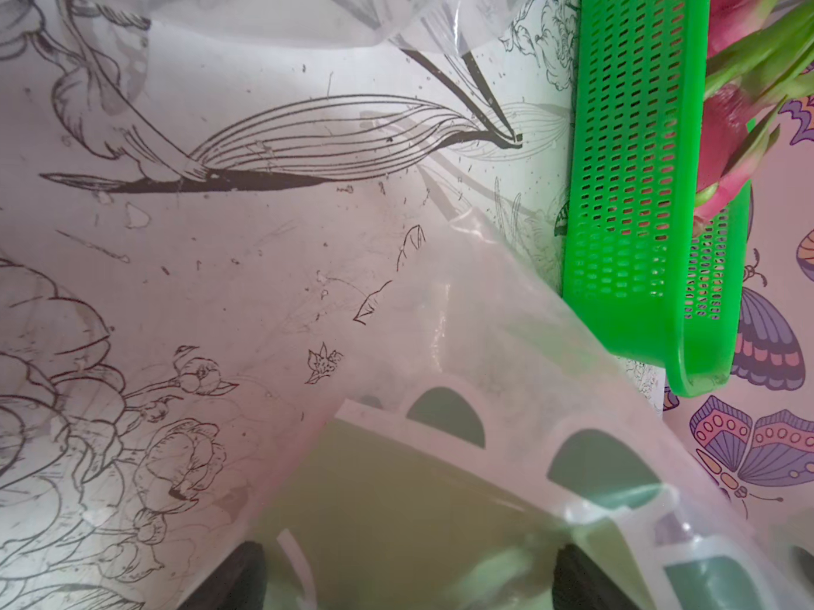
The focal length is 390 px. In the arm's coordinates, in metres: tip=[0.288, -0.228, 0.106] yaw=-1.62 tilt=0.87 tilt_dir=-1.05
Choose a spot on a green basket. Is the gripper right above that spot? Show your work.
Green basket: pixel (651, 283)
Going straight down, the gripper lands at: (251, 467)
Error right in the picture ≈ 0.241 m
Error up in the picture ≈ 0.081 m
Picture right, in the arm's axes = (cos(yaw), sin(yaw)) = (cos(-1.62), sin(-1.62)) = (-0.049, -0.999)
Picture up, in the arm's axes = (-sin(yaw), cos(yaw)) = (0.999, -0.049)
Move = error right × picture right + error up × picture up = 0.241 × (-0.049, -0.999) + 0.081 × (0.999, -0.049) = (0.069, -0.245) m
Goal = tip + move = (0.288, -0.228) + (0.069, -0.245) = (0.357, -0.473) m
Distance to move = √(0.069² + (-0.245)²) = 0.255 m
Lined up (within 0.02 m)? 0.255 ≥ 0.02, so no
